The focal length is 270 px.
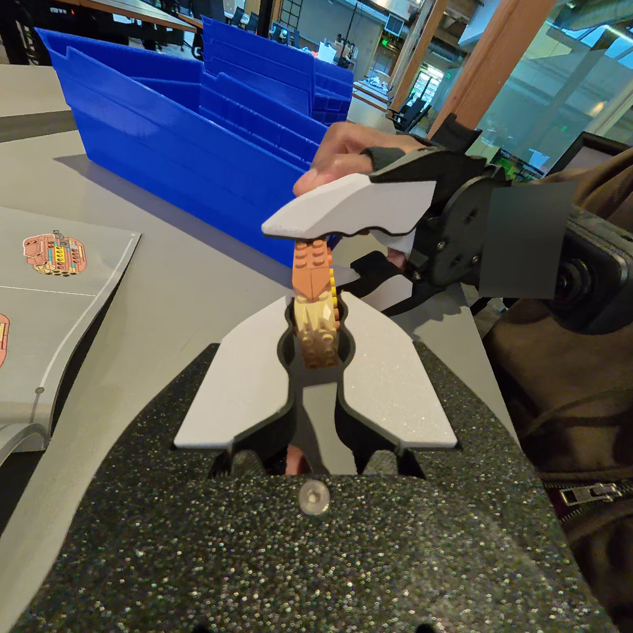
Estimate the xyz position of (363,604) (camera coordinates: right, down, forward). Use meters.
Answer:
(0.007, 0.042, 0.038)

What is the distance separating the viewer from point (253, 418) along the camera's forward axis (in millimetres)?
69

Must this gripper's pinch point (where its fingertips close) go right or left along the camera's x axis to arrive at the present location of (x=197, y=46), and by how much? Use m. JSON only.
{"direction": "left", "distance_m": 1.391}

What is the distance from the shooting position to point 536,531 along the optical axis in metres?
0.049

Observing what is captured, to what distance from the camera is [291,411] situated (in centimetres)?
7.2

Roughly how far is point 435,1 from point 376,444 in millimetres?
6715

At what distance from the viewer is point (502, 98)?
3.975 metres

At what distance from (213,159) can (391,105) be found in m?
5.674

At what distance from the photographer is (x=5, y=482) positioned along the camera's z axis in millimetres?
118

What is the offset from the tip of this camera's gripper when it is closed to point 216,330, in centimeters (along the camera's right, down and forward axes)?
(-7.8, 2.0, 6.5)

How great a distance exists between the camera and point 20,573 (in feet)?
0.338

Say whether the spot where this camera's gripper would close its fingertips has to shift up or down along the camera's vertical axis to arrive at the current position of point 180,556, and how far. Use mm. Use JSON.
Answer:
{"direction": "down", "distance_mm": 48}

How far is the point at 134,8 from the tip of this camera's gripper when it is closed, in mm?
2917

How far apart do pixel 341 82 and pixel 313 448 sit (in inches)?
32.82

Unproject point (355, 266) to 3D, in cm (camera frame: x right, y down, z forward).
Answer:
(3.0, -3.7, 20.0)

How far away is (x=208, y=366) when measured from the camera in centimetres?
8.4

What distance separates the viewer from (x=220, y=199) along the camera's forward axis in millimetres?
269

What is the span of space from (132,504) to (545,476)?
286mm

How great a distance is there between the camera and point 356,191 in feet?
0.407

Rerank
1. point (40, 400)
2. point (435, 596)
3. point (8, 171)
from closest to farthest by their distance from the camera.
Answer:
point (435, 596)
point (40, 400)
point (8, 171)

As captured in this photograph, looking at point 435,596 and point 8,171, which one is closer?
point 435,596

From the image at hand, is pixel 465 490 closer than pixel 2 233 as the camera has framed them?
Yes

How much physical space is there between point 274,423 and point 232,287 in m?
0.197

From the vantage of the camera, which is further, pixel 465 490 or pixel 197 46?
pixel 197 46

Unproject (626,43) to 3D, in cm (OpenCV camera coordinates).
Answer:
(338.5, -298.8, 290.2)

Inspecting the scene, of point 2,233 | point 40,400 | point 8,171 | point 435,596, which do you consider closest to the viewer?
point 435,596

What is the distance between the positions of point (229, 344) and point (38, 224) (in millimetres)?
246
